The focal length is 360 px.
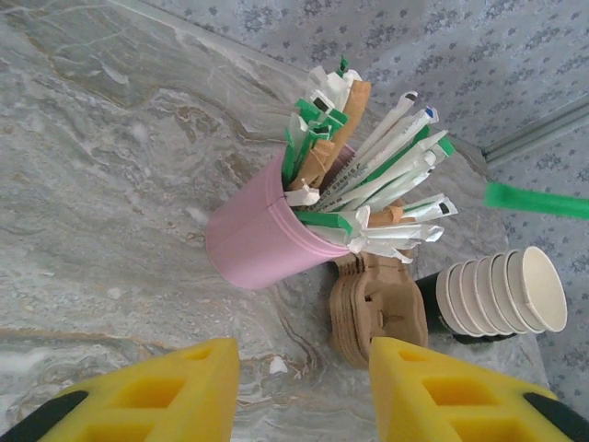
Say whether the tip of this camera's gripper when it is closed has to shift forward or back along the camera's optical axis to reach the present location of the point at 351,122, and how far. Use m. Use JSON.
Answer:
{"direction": "forward", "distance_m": 0.149}

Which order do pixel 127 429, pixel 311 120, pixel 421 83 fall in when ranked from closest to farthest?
pixel 127 429 → pixel 311 120 → pixel 421 83

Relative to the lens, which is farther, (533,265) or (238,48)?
(238,48)

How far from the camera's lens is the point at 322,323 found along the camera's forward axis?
0.432 meters

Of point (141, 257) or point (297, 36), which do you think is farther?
point (297, 36)

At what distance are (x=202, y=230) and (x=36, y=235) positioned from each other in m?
0.147

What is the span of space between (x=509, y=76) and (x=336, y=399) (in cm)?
62.4

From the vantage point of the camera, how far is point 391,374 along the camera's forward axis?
0.071 metres

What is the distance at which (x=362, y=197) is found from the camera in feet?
0.968

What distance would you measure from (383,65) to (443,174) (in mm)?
244

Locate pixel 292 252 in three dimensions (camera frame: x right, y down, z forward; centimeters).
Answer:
(-0.5, 2.5, 29.3)

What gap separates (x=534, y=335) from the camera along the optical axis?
27.42 inches

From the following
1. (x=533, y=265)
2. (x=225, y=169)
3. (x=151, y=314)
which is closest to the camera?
(x=151, y=314)

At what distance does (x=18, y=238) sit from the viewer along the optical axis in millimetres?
294

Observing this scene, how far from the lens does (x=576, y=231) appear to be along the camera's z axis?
728 millimetres

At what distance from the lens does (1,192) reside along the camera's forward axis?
11.70 inches

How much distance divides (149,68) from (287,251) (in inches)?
11.35

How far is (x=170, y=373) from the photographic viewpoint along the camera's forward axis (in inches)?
2.77

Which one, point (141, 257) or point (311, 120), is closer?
point (311, 120)

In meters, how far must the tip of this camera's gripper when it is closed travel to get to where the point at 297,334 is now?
0.329

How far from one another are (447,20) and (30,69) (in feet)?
1.744

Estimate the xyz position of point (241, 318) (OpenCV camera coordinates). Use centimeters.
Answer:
(-6.0, 10.1, 37.8)

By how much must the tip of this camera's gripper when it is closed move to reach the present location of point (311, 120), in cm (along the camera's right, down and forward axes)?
(0.6, -9.8, 13.1)

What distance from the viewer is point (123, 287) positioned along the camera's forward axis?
1.068ft

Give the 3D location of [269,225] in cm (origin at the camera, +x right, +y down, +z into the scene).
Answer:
(-2.3, 0.3, 28.4)

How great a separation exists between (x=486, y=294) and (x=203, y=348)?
36.5cm

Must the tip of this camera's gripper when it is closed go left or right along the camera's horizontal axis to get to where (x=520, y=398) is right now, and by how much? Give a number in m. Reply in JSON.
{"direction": "right", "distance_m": 0.036}
